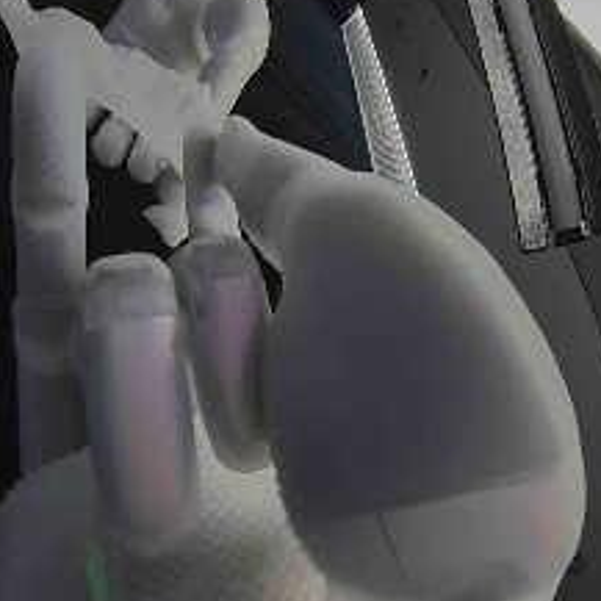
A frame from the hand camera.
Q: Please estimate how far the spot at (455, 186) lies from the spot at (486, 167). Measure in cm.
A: 16.2 cm
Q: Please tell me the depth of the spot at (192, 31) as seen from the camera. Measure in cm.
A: 19.6 cm
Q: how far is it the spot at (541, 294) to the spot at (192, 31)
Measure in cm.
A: 140.9 cm
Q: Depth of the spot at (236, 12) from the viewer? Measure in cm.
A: 17.8 cm
